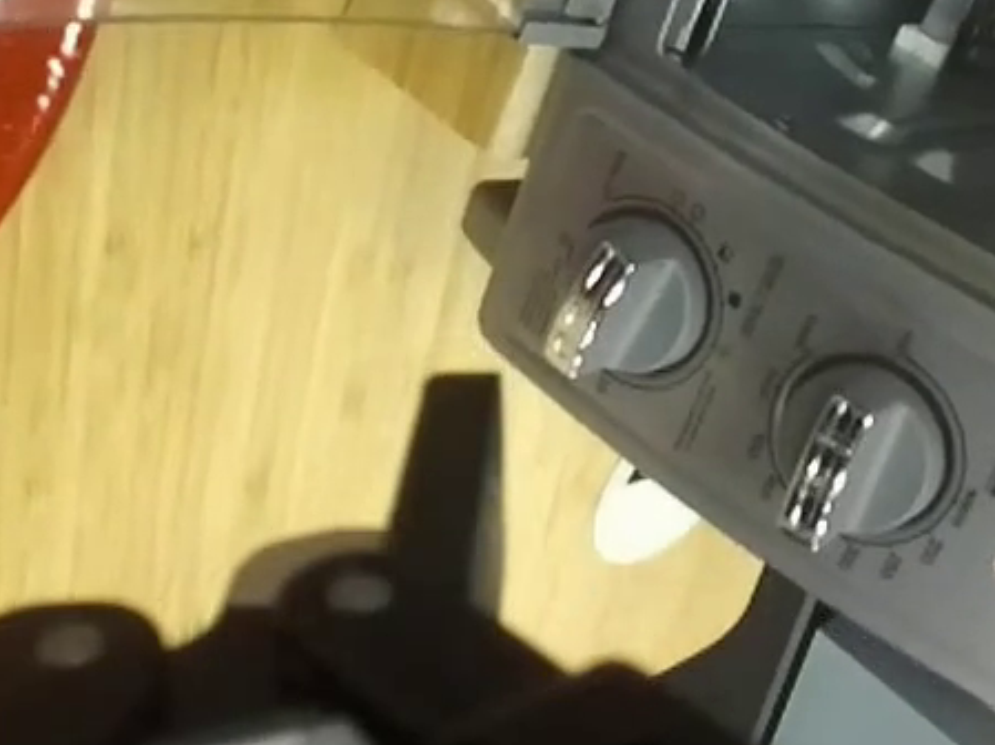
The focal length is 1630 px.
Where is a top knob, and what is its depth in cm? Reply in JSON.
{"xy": [628, 324], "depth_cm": 35.8}
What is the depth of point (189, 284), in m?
0.44
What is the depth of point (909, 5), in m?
0.44
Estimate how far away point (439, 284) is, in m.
0.51
